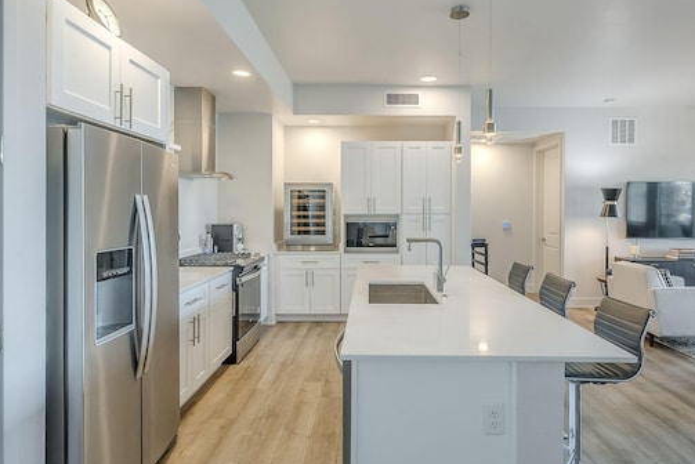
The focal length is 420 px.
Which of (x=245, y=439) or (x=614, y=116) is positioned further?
(x=614, y=116)

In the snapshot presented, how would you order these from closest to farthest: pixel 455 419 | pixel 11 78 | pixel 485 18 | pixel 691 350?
pixel 11 78 → pixel 455 419 → pixel 485 18 → pixel 691 350

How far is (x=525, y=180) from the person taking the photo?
723cm

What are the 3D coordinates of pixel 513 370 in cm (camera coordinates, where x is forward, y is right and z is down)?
(162, 64, 53)

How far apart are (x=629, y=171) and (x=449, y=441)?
598 cm

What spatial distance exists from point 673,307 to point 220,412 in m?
4.18

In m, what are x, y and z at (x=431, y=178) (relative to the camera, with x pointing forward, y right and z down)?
(5.21, 1.07, -0.67)

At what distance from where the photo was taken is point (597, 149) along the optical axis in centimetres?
602

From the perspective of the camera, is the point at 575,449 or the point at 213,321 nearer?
the point at 575,449

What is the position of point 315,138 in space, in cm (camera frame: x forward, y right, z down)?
(589, -43, -131)

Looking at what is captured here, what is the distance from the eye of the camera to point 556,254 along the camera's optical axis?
21.1ft

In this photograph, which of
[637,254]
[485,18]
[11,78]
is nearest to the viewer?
[11,78]

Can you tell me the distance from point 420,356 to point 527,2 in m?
2.77

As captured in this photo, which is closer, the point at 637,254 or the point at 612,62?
the point at 612,62

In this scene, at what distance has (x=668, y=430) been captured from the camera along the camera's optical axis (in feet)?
8.79

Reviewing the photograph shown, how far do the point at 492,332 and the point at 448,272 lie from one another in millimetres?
1731

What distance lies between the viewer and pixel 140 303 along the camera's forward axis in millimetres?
2018

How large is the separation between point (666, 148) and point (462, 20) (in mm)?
4631

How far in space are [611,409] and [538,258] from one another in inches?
177

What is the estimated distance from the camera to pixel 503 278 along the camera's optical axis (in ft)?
23.8

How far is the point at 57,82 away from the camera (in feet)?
5.19

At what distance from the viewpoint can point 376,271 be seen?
3.57 m

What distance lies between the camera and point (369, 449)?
166cm
